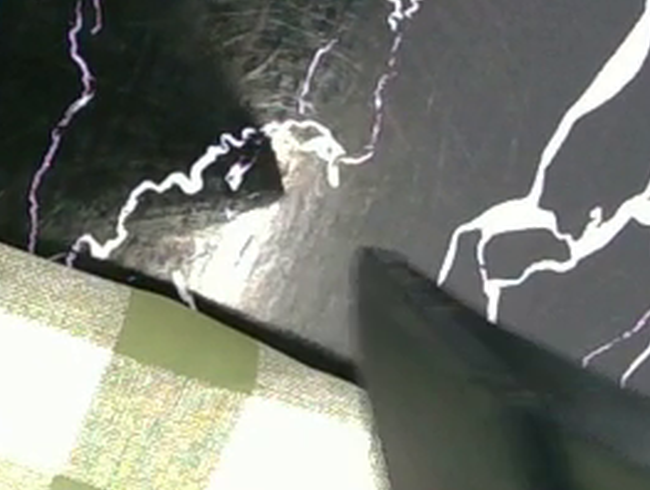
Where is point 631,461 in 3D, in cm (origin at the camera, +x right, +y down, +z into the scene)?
(2.1, 1.5, 7.5)

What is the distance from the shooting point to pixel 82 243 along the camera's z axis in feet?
0.521

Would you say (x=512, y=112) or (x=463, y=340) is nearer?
(x=463, y=340)

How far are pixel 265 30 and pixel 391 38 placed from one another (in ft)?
0.074

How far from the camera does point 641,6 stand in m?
0.181

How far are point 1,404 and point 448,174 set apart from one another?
0.288 feet

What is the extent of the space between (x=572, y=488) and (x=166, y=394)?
94mm

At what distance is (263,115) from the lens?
0.530 ft

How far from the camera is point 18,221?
0.153 metres

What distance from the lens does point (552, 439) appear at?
8.3 cm

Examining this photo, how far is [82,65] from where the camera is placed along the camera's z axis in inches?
5.75

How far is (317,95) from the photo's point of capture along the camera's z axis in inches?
6.44

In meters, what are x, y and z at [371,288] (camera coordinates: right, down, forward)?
(0.006, 0.006, 0.144)

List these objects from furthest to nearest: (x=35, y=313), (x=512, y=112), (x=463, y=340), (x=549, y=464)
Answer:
1. (x=512, y=112)
2. (x=35, y=313)
3. (x=463, y=340)
4. (x=549, y=464)

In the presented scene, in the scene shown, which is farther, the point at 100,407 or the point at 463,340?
the point at 100,407

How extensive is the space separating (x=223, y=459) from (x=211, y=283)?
1.18 inches

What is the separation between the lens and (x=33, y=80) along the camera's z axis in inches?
5.67

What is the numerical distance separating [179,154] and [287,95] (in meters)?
0.021

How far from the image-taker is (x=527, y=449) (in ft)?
0.287

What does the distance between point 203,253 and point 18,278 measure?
0.109 feet

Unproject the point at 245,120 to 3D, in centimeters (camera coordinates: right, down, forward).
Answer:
(-1.3, -2.1, 16.1)

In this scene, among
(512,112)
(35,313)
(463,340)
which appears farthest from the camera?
(512,112)

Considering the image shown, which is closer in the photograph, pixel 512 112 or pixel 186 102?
pixel 186 102
